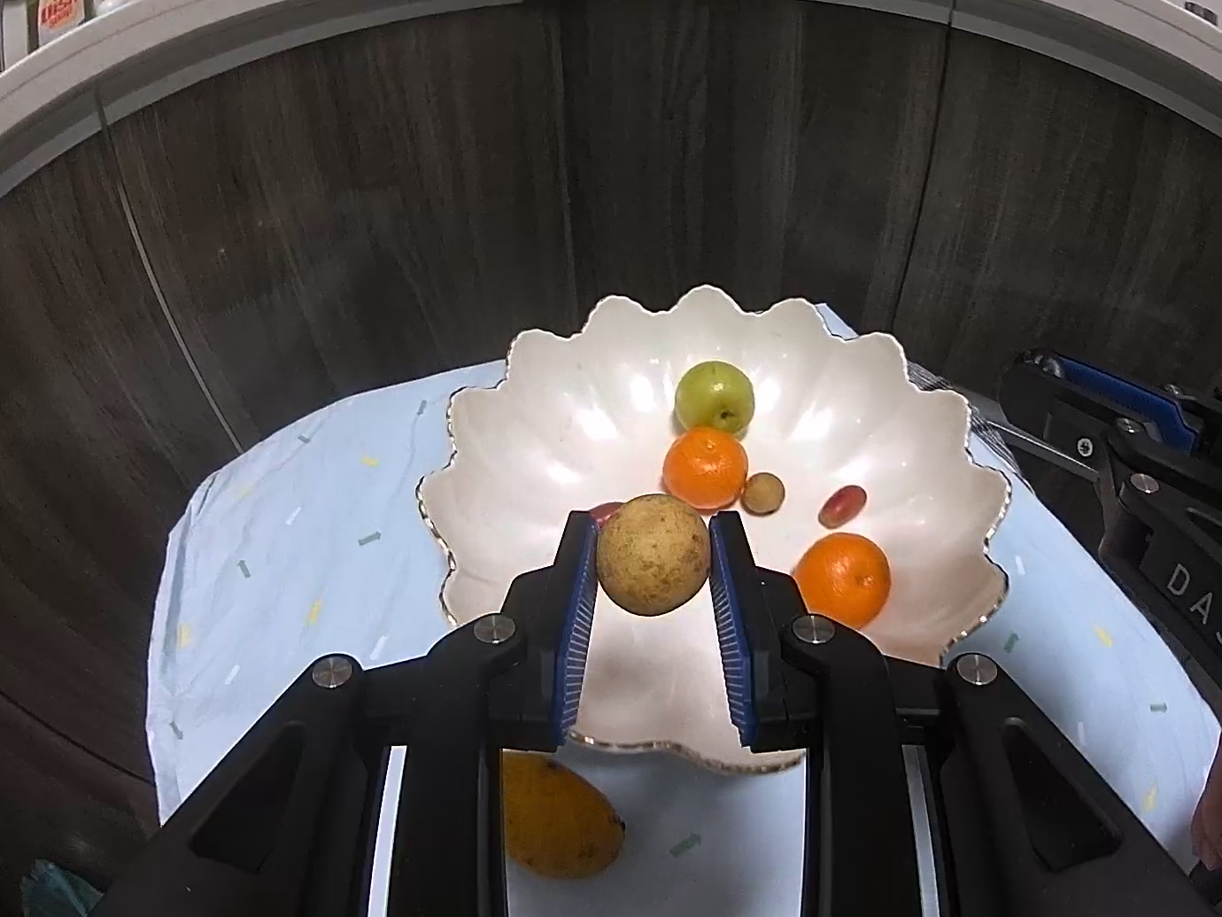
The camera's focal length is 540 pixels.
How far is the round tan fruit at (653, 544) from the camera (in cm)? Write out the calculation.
Actual span ≈ 2.6 cm
Endpoints: (653, 493), (653, 616)
Span in pixels = 616 − 493 = 123 px
Distance = focal length × actual span / span in pixels = 540 × 2.6 / 123 = 11.4 cm
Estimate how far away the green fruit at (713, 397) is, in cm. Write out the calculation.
Actual span ≈ 4.7 cm
Endpoints: (675, 392), (754, 403)
Span in pixels = √((754 − 675)² + (403 − 392)²) = 80 px
Distance = focal length × actual span / span in pixels = 540 × 4.7 / 80 = 31.7 cm
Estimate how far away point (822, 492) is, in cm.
30.2
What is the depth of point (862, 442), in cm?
31.3
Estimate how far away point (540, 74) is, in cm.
49.1
